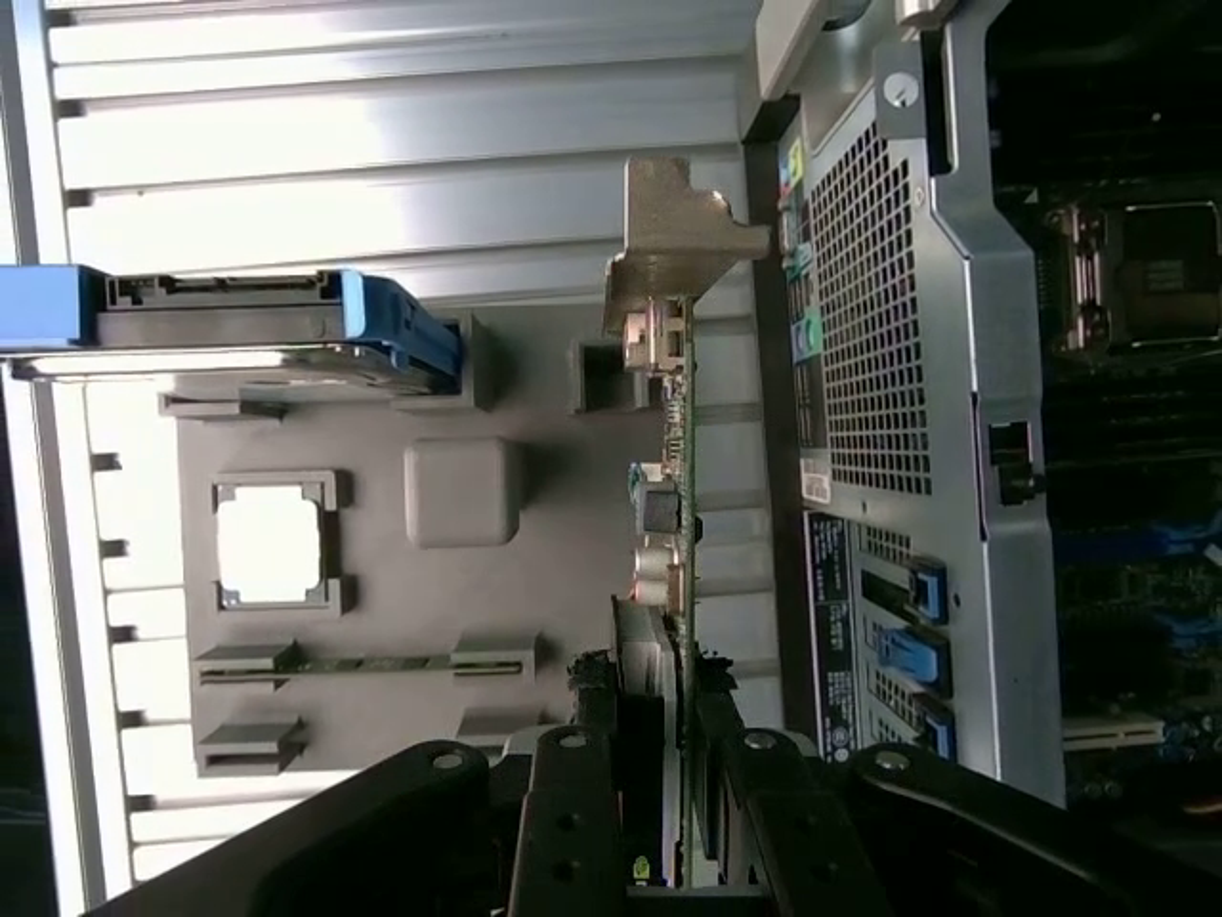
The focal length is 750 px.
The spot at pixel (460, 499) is 13.7 cm above the table.
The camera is 33.5 cm above the table.
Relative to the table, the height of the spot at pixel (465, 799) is 24.0 cm.
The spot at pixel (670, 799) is 20.4 cm above the table.
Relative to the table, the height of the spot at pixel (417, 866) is 24.4 cm.
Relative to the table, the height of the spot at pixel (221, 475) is 1.8 cm.
